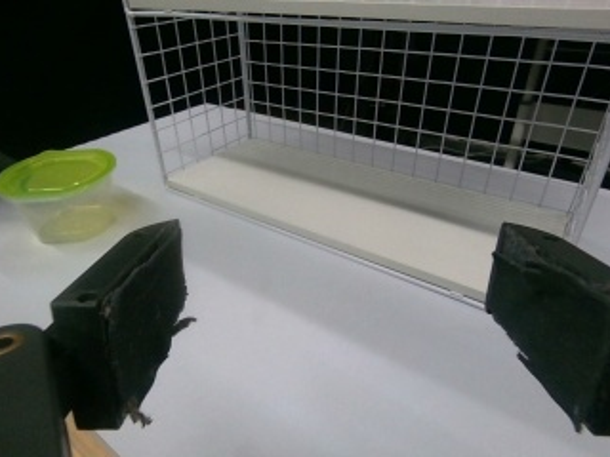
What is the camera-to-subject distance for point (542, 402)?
0.246 m

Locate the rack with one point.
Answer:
(387, 122)

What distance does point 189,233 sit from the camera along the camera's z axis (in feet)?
1.327

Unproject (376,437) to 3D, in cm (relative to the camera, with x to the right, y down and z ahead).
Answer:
(3.9, 11.5, 22.9)

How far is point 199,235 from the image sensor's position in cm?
40.2

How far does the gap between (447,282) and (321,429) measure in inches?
5.95

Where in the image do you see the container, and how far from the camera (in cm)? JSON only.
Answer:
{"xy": [63, 195], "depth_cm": 34.9}

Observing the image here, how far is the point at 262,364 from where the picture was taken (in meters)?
0.271

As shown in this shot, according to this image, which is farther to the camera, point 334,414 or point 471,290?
point 471,290

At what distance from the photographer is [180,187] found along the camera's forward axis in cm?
46.6

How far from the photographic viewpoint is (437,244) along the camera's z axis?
35.9 centimetres

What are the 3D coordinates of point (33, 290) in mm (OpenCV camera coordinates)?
(-224, 51, 335)

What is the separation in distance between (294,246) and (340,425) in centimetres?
17.9

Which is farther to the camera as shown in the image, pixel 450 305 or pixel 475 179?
pixel 475 179

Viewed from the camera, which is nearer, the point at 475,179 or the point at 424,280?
the point at 424,280

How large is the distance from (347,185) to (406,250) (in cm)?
12.7

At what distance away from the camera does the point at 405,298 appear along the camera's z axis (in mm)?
323

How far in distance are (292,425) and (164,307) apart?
180 mm

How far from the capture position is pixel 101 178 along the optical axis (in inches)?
14.62
